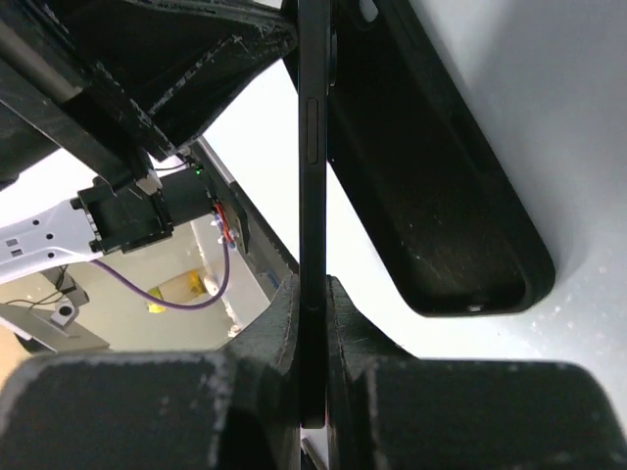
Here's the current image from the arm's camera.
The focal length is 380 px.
Is it the case that pixel (521, 347) is closer to the camera than the thin black phone at (312, 176)? Answer yes or no.
Answer: no
Say the depth of pixel (539, 313).
Answer: 0.128 metres
quick q: the black rubbery case at (441, 195) under 0.07 metres from the cam? Answer yes or no.
Answer: no
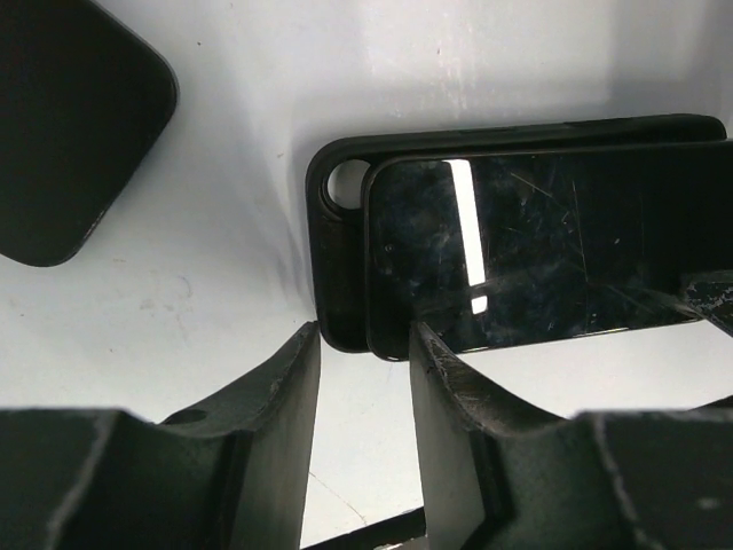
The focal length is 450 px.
Is it the case that pixel (163, 234) is closer to the camera than pixel (383, 391)? Answer yes or no.
Answer: yes
Say the depth of the black phone case at (340, 268).
Answer: 0.152 metres
quick q: pixel (377, 50) under 0.3 metres from the cam? Answer yes or no.
Answer: yes
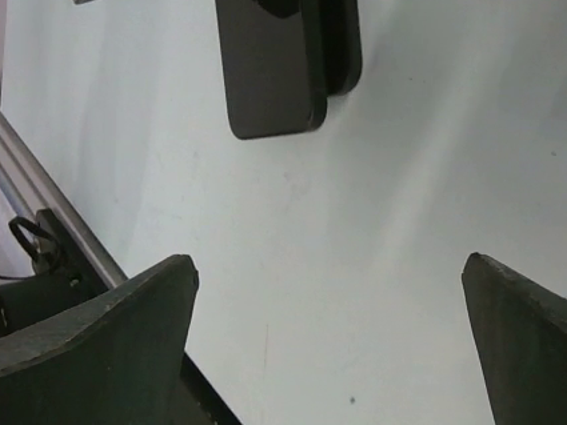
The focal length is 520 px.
Is it the case that the glossy dark phone at (263, 32) is closer to the camera than pixel (164, 103)? Answer yes or no.
Answer: yes
Say the depth of the phone case at (347, 4).
Answer: 0.213 metres
quick q: the white counter at (540, 84) under 0.3 metres from the cam? Answer yes or no.
Answer: yes
